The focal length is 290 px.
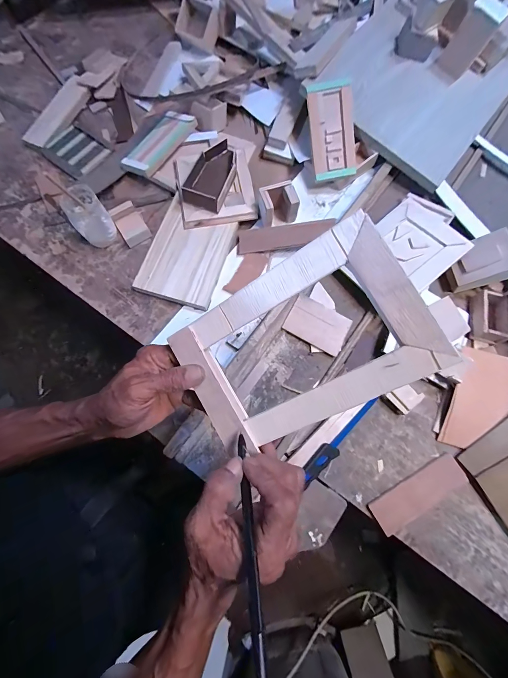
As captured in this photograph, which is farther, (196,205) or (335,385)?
(196,205)

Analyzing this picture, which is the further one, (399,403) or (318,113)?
(318,113)

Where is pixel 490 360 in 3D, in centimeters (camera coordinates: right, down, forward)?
(40.7, 3.7, 49.9)

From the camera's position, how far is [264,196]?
548mm

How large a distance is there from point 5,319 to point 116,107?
1118 millimetres

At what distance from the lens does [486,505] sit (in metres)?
0.461

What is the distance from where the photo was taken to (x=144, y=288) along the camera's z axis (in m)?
0.531

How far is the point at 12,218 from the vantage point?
1.896ft

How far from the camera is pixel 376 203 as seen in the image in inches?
23.15

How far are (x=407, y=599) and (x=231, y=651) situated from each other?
0.677m

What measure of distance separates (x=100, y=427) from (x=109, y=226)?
1.354 ft

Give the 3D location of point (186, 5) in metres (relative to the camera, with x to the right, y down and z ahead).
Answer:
(-0.156, -0.770, 0.669)

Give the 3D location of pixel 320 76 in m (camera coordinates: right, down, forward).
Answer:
(0.134, -0.530, 0.585)

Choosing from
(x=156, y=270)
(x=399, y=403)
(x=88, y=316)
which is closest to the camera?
(x=399, y=403)

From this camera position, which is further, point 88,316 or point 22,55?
point 88,316

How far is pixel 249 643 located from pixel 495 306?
4.058 ft

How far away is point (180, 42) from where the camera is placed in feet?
2.231

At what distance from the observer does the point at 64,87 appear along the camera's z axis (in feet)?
2.145

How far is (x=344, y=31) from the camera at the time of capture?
0.615m

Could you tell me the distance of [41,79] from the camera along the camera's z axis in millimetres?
689

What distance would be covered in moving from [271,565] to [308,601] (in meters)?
1.177

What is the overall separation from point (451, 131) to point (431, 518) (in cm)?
75.7

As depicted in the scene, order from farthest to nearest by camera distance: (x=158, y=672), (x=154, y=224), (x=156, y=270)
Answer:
(x=154, y=224) > (x=156, y=270) > (x=158, y=672)
